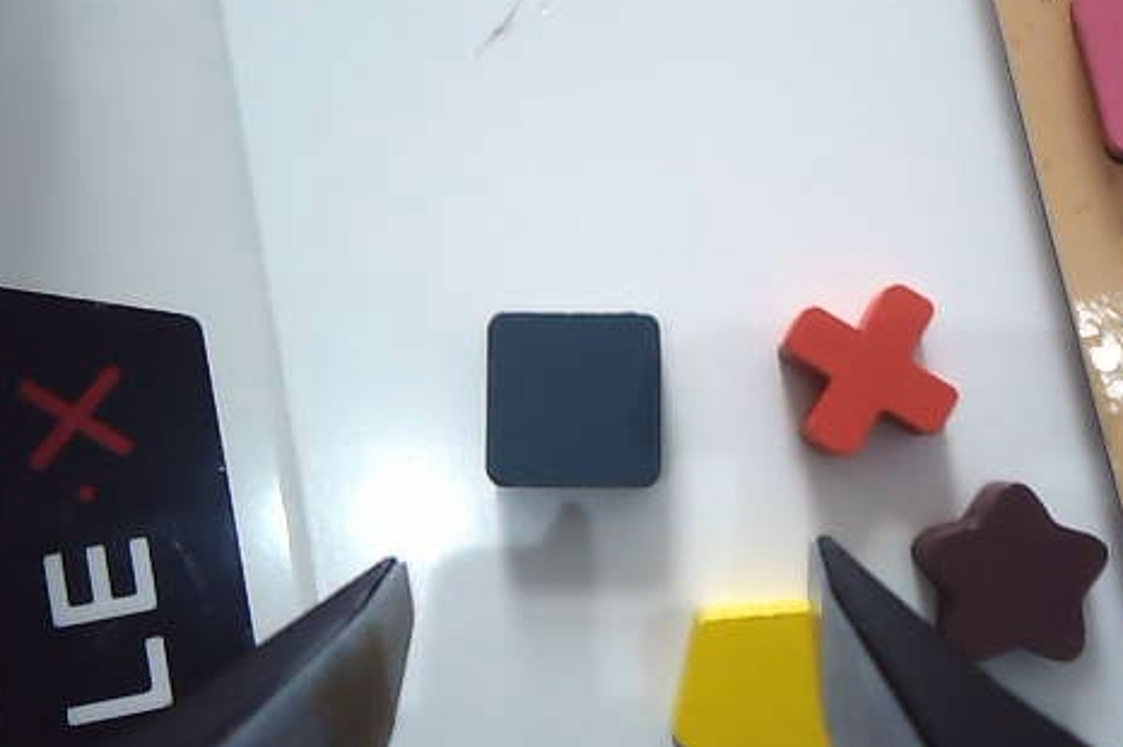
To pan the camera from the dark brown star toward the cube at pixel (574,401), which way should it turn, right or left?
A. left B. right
A
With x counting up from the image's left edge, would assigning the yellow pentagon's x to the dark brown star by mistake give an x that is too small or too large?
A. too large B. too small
B
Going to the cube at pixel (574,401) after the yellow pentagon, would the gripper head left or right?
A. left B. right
A
